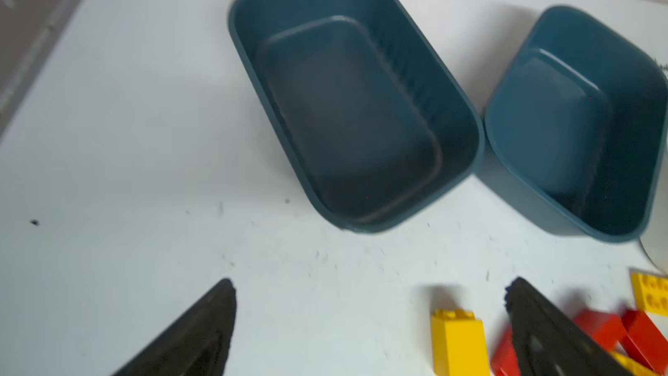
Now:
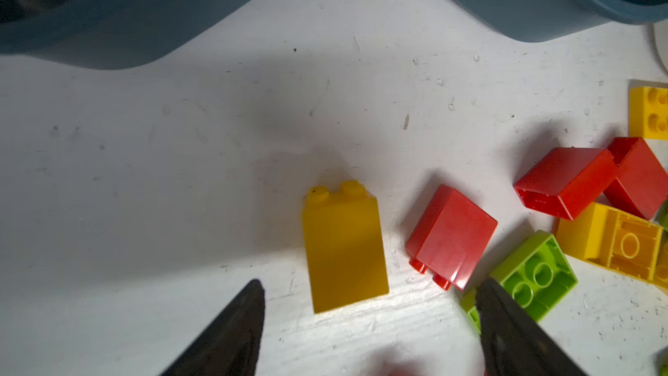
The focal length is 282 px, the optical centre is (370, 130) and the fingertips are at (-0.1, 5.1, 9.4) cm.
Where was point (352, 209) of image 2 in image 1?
[470, 325]
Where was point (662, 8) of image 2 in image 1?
[621, 237]
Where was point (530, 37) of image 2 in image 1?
[558, 234]
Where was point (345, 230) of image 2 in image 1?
[465, 337]
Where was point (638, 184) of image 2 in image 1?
[645, 346]
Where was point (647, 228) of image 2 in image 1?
out of view
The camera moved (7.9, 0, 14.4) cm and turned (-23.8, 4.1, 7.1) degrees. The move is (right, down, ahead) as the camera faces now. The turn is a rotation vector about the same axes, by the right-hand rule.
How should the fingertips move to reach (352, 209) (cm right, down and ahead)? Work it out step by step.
Same point in image 1: (470, 325)
Lens distortion: small
Corrected for the turn = (470, 325) rotated by (23.8, -4.1, -7.1) degrees = (447, 172)
Parallax in x = 447 - 352 = 95 px
Pixels from centre = 447 - 370 = 77 px
Depth = (focal length × move right - pixels from centre × move ahead) / parallax = (282 × 7.9 - 77 × 14.4) / 95 = (2227.8 - 1108.8) / 95 = 1119 / 95 = 11.8 cm
Right of the camera ≈ -0.7 cm
Down from the camera ≈ 3.1 cm
Offset = (right, down, depth) - fingertips = (-0.7, 3.1, 11.8) - (-0.1, 5.1, 9.4) = (-0.6, -2.0, 2.4) cm
Between the fingers? no
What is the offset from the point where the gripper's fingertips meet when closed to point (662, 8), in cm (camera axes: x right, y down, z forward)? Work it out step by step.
Same point in image 1: (621, 237)
Lens distortion: small, but non-square pixels can throw off triangulation
Depth by eye ≈ 10.9 cm
Right of the camera ≈ 11.4 cm
Down from the camera ≈ -4.4 cm
Offset = (right, down, depth) - fingertips = (11.4, -4.4, 10.9) - (-0.1, 5.1, 9.4) = (11.5, -9.5, 1.5) cm
Between the fingers? no
